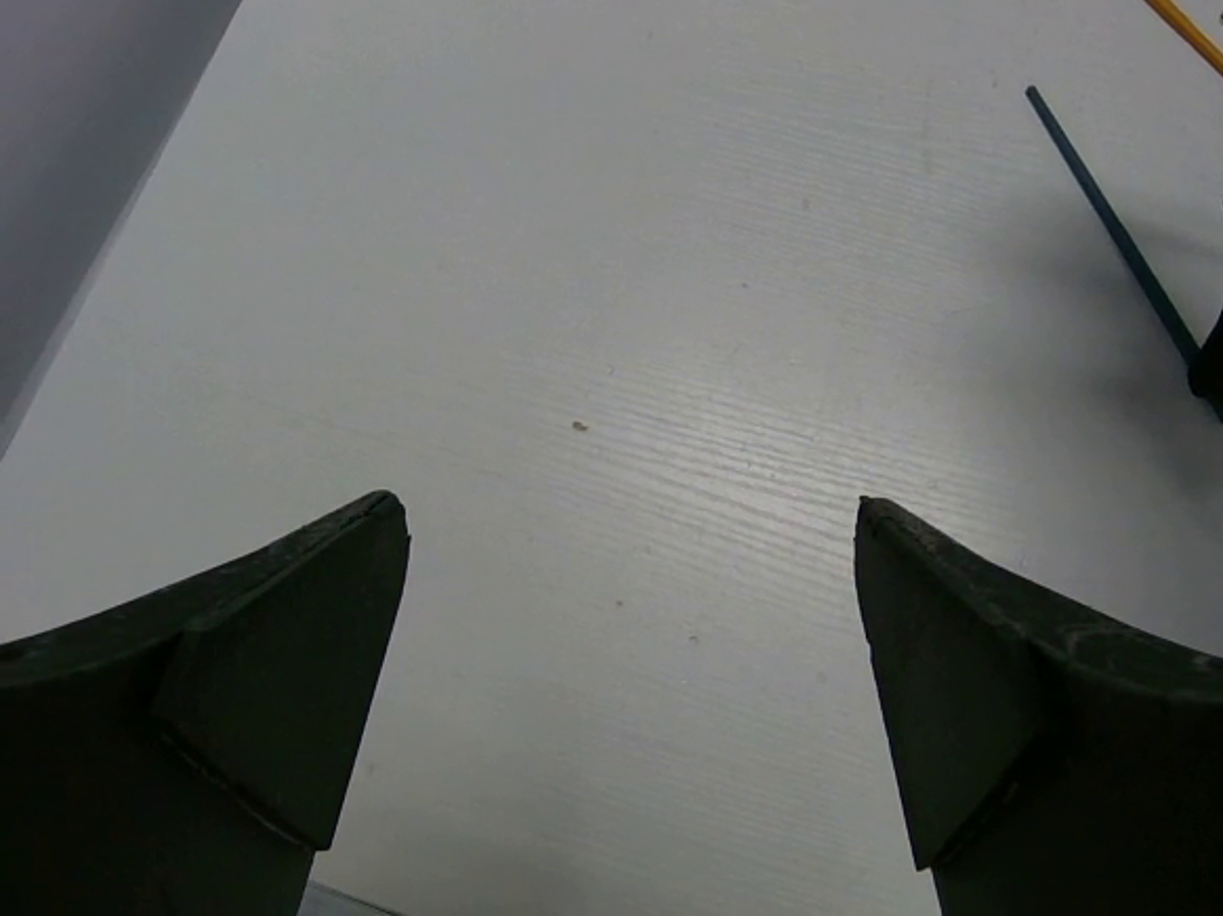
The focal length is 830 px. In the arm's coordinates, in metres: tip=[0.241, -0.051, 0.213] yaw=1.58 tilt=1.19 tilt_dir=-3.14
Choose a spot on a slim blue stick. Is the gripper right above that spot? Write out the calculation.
Slim blue stick: at (1150, 286)
Where the gripper would land: (640, 609)
Offset right in the image ≈ 0.235 m
Offset up in the image ≈ 0.146 m
Image right, in the arm's axes = (cos(yaw), sin(yaw)) = (cos(1.58), sin(1.58)) = (-0.009, 1.000)
Image up, in the arm's axes = (-sin(yaw), cos(yaw)) = (-1.000, -0.009)
Move = offset right * image right + offset up * image up = 0.235 * (-0.009, 1.000) + 0.146 * (-1.000, -0.009) = (-0.148, 0.234) m
Target = tip + move = (0.241, -0.051) + (-0.148, 0.234) = (0.093, 0.183) m
Distance to move = sqrt((-0.148)^2 + 0.234^2) = 0.277 m
Lined up (within 0.02 m)? 0.277 >= 0.02, so no
